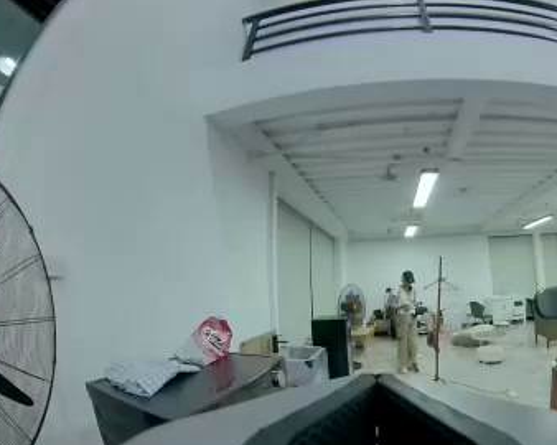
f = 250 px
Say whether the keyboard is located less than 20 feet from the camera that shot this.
Not visible.
